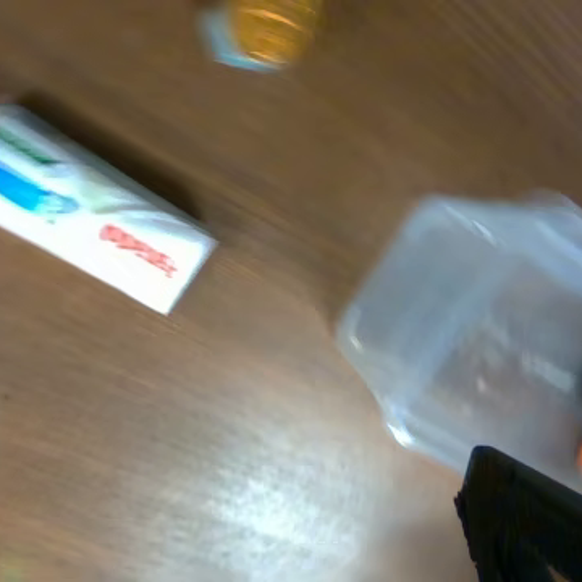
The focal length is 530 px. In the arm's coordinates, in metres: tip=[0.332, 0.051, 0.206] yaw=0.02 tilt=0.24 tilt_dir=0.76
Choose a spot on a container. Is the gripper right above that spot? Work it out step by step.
Container: at (508, 298)
Spot straight below the gripper: (148, 252)
Error right in the image ≈ 0.246 m
Error up in the image ≈ -0.046 m
Image right, in the arm's axes = (cos(yaw), sin(yaw)) = (cos(0.02), sin(0.02)) = (1.000, 0.020)
Image up, in the arm's axes = (-sin(yaw), cos(yaw)) = (-0.020, 1.000)
Move = error right × image right + error up × image up = 0.246 × (1.000, 0.020) + (-0.046) × (-0.020, 1.000) = (0.247, -0.041) m
Target = tip + move = (0.332, 0.051) + (0.247, -0.041) = (0.579, 0.010) m
Length of the move = √(0.247² + (-0.041)²) = 0.250 m
Lined up (within 0.02 m)? 0.250 ≥ 0.02, so no
